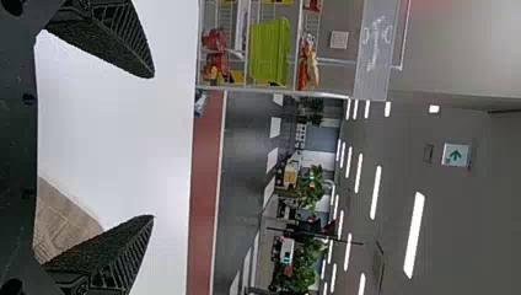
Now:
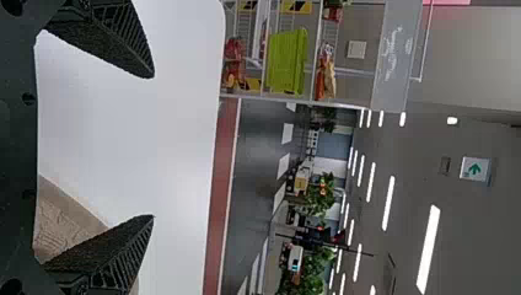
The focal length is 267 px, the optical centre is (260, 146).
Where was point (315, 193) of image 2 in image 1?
[304, 186]
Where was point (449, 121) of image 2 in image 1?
[431, 109]
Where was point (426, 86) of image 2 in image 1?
[408, 75]
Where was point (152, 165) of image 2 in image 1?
[123, 147]
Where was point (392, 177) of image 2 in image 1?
[379, 167]
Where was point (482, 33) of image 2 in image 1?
[459, 22]
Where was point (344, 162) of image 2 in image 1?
[332, 155]
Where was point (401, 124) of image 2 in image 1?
[386, 115]
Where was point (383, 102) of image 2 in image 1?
[366, 91]
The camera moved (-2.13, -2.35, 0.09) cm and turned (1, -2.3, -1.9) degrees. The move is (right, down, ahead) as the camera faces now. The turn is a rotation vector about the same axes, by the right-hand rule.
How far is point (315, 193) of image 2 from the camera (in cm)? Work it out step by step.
In image 1: (304, 186)
Lens distortion: small
With the camera's turn undone = (304, 186) rotated by (-1, 2.3, 1.9) degrees = (314, 193)
Parallax in x = 314 - 315 = -1 px, too small to triangulate
Depth by eye ≈ 968.7 cm
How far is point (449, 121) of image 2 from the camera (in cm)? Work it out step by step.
In image 1: (431, 109)
Lens distortion: small
With the camera's turn undone = (431, 109) rotated by (-1, 2.3, 1.9) degrees = (447, 119)
Parallax in x = 447 - 449 = -2 px, too small to triangulate
Depth by eye ≈ 379.5 cm
